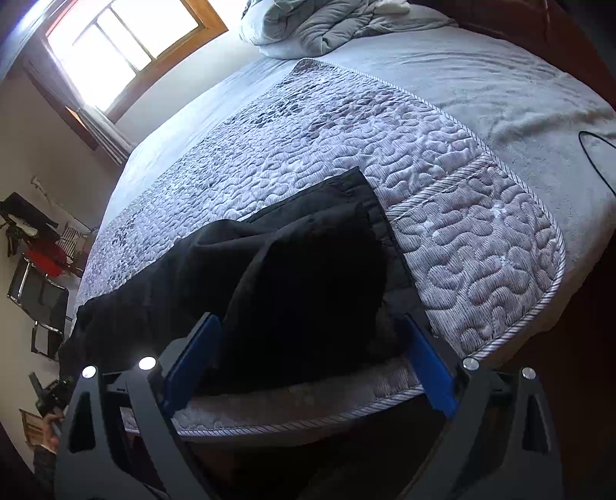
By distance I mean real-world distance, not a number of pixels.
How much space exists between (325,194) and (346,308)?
136 millimetres

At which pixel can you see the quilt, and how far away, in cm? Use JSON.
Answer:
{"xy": [481, 246], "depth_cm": 17.3}

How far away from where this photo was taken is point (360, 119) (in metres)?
0.327

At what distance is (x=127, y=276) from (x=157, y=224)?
144 millimetres

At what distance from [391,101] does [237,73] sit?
46.99 inches

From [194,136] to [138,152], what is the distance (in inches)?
32.77

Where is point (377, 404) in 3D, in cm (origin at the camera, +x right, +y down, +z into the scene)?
(5.4, 12.0, 15.5)

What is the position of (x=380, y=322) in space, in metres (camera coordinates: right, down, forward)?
(0.055, 0.054, 0.173)

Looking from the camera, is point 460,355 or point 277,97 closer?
point 460,355

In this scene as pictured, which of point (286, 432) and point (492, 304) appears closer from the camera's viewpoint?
point (492, 304)

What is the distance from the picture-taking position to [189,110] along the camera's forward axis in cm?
107.3

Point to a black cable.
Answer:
(588, 157)

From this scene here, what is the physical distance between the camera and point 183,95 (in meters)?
1.505

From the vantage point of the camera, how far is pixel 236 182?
1.229 ft

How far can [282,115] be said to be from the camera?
46.3 cm

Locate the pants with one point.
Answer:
(308, 277)

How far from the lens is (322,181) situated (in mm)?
273

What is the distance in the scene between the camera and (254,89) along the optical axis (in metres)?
0.724

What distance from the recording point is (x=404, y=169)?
244mm

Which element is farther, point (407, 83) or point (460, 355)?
point (407, 83)
